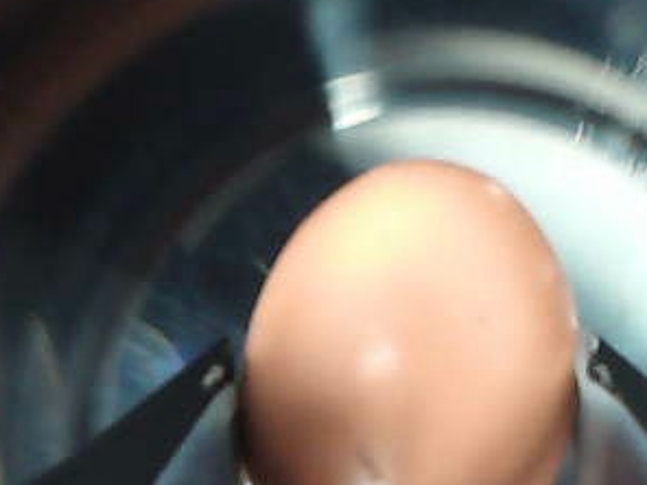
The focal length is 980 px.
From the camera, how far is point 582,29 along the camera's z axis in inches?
7.50

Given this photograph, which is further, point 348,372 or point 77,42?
point 77,42

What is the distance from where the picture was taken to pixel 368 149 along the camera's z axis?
0.219 metres

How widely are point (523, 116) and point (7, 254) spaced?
0.109 meters

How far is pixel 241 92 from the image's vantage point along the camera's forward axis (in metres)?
0.207

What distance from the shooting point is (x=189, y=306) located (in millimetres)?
214

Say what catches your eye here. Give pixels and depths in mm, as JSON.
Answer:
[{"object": "reddish-brown egg", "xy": [409, 383], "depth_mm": 107}]

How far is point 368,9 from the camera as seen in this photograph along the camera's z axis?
0.646 feet

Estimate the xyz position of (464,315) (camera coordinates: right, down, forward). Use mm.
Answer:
(16, 8, 111)

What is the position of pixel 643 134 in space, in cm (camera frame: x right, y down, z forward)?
(6.8, -2.3, 20.3)

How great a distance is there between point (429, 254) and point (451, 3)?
0.308 ft

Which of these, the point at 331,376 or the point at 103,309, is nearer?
the point at 331,376

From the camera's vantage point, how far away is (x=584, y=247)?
0.210 meters

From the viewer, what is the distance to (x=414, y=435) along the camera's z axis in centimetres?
10.6

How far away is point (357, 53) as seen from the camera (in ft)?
0.678

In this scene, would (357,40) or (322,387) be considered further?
(357,40)

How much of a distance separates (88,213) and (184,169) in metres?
0.022

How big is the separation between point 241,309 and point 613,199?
0.084m
